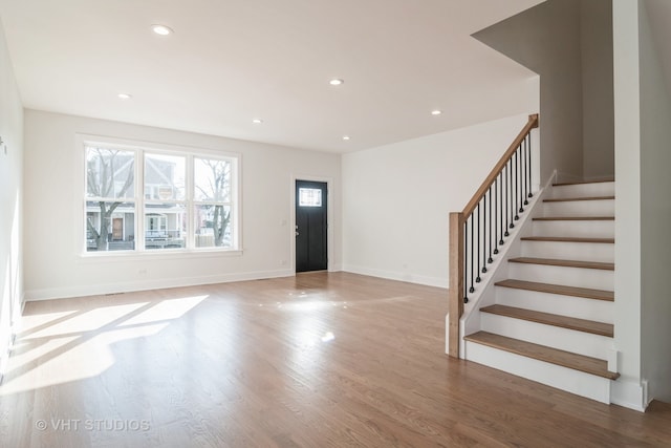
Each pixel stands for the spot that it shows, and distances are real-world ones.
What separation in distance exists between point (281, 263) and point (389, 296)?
2772 millimetres

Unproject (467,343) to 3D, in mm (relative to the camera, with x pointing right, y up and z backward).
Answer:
(1062, -965, -2910)

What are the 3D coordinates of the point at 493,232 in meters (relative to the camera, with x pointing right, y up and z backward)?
(2.16, -0.11, -4.94)

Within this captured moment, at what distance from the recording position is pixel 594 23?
486 cm

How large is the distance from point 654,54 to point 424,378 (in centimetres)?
275

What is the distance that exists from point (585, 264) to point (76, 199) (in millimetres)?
6314

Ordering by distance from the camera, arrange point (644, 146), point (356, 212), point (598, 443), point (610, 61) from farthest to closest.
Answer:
point (356, 212), point (610, 61), point (644, 146), point (598, 443)

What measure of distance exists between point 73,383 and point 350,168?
644 centimetres

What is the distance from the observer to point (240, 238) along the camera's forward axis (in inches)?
270

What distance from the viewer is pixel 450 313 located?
9.80ft

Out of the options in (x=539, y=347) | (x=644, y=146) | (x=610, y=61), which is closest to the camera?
(x=644, y=146)

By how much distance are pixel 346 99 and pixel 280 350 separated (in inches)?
121

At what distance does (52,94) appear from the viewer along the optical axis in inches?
172

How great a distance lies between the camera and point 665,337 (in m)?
2.50

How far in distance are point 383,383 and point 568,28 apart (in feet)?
16.5

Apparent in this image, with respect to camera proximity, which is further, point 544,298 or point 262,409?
point 544,298

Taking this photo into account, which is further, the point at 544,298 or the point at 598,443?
the point at 544,298

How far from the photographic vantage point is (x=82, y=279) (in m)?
5.35

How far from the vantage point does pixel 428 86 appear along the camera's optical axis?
4.08 m

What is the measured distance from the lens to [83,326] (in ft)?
12.5

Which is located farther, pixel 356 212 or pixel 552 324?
pixel 356 212

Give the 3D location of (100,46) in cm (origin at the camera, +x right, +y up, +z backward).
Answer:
(-205, 154, -313)

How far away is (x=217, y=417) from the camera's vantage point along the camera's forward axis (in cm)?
207
